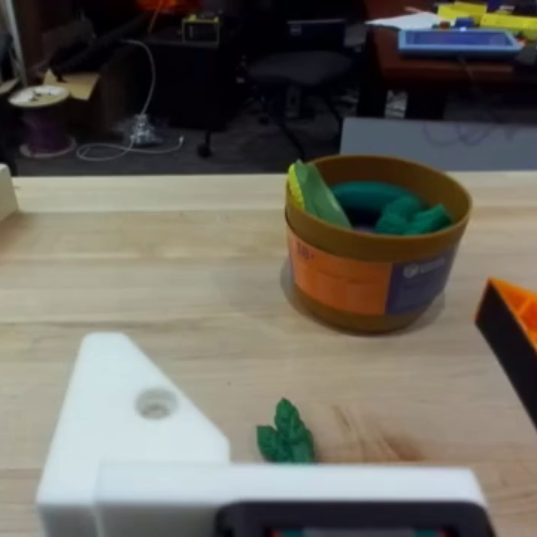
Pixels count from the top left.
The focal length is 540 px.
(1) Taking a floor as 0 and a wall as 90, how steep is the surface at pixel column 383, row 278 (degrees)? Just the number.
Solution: 84
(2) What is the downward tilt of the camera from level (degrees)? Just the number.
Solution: 35
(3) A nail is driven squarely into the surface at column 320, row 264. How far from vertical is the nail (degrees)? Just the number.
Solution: 85
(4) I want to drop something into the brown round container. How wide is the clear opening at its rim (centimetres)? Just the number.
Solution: 13
